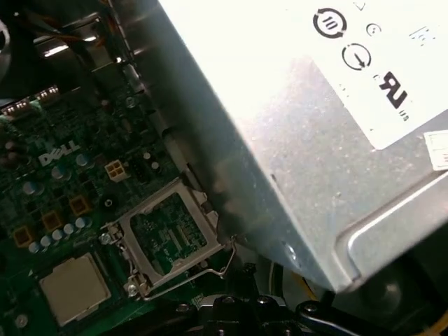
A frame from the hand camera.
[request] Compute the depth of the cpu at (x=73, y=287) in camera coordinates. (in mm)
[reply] About 163 mm
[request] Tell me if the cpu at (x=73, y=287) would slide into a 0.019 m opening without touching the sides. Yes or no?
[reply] No
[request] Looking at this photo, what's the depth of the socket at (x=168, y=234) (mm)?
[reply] About 179 mm
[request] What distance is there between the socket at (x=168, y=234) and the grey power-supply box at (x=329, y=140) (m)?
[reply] About 0.149 m
